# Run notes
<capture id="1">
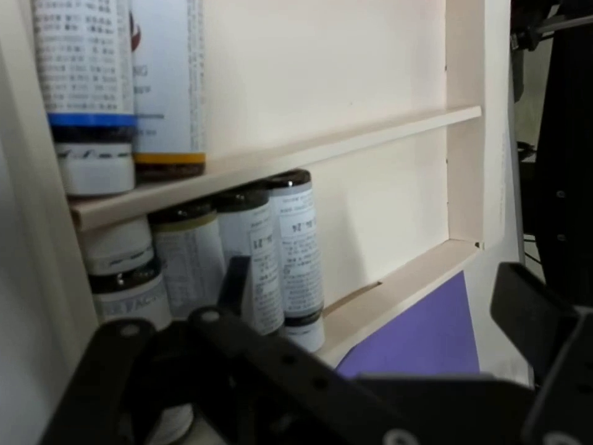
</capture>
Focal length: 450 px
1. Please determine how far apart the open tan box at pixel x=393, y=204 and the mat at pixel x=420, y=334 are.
about 10.3 cm
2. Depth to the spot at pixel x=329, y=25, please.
about 21.0 cm
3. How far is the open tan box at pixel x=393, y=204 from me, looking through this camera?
about 26.5 cm
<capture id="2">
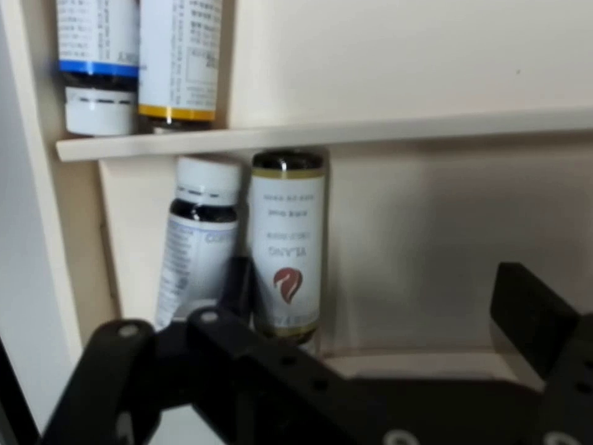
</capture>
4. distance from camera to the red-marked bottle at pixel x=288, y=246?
about 14.5 cm
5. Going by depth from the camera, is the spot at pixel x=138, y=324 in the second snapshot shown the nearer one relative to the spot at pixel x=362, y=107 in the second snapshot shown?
yes
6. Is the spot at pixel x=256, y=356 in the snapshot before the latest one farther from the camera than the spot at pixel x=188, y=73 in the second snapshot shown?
no
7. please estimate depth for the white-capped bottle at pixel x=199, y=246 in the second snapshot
about 14.9 cm
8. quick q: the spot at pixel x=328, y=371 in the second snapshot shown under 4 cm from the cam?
no
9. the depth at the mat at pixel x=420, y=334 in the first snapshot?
about 31.2 cm
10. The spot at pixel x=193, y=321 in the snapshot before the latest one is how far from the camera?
about 11.3 cm
